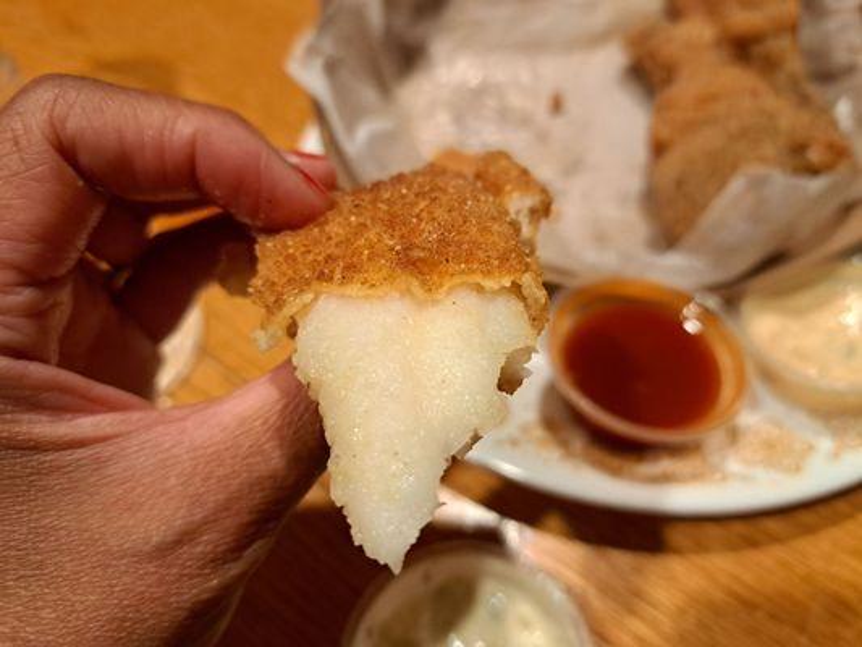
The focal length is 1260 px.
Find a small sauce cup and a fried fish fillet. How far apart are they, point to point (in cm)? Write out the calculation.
Small sauce cup: at (671, 311), depth ≈ 38.3 cm
Fried fish fillet: at (409, 327), depth ≈ 24.4 cm
Difference in the image plane ≈ 7.7 cm
Depth difference = 38.3 - 24.4 = 13.9 cm
Straight-line distance = sqrt(difference in the image plane^2 + depth difference^2) = sqrt(7.7^2 + 13.9^2) = 15.9 cm
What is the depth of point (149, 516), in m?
0.244
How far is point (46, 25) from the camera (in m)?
0.467
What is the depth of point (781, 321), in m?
0.389
